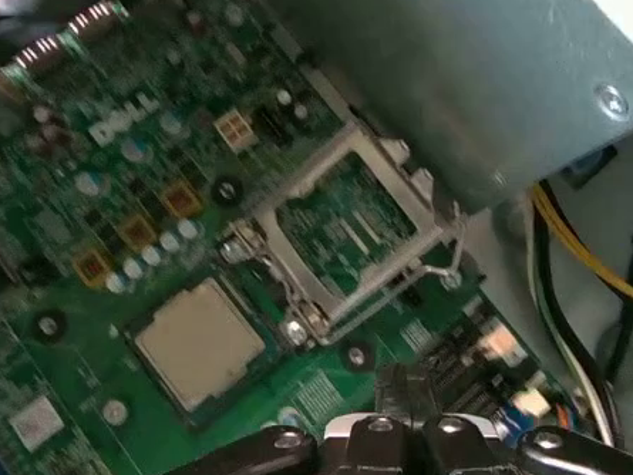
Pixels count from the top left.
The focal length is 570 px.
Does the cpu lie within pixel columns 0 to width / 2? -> yes
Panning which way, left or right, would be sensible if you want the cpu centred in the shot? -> left
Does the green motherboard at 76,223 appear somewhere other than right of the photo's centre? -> yes
